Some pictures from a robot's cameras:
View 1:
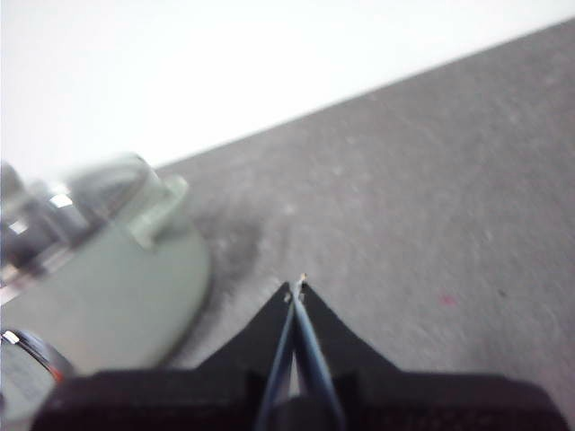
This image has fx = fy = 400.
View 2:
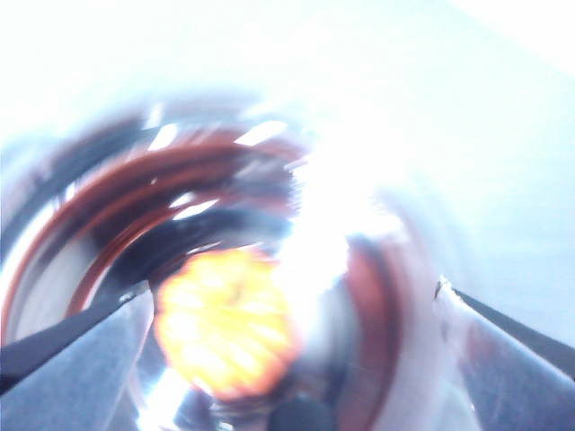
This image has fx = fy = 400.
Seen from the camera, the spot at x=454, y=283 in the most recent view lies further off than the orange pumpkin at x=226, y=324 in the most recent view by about 13.2 centimeters.
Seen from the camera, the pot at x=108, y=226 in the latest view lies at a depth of 25.6 centimeters.
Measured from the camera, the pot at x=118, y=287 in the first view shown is 30.8 centimeters away.
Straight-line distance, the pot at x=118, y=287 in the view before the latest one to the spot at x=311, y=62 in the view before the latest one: 56.0 centimeters.
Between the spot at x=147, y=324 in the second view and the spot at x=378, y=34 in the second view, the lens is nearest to the spot at x=147, y=324 in the second view.
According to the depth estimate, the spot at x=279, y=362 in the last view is 21.3 centimeters from the camera.
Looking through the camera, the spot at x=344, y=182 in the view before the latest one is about 50.8 centimeters away.
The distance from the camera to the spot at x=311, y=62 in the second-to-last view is 73.0 centimeters.
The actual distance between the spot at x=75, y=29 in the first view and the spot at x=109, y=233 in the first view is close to 60.5 centimeters.
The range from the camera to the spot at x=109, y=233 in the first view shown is 30.6 centimeters.
